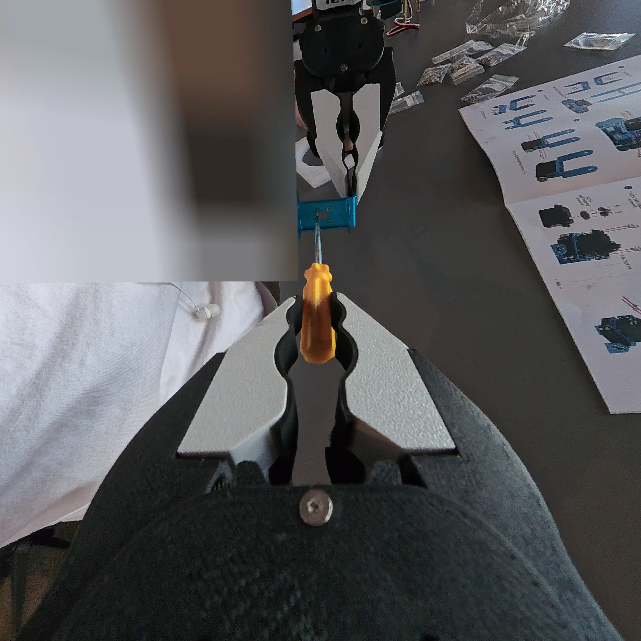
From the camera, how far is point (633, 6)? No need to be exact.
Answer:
Looks like 0.38 m.
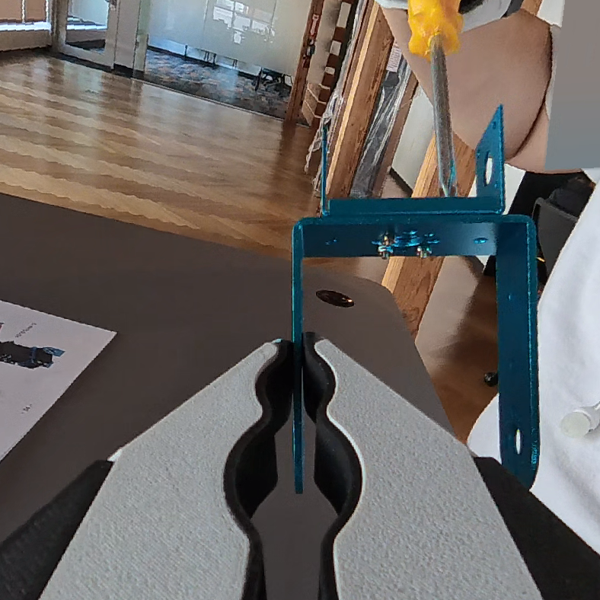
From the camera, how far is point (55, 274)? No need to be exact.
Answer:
Looks like 0.46 m.
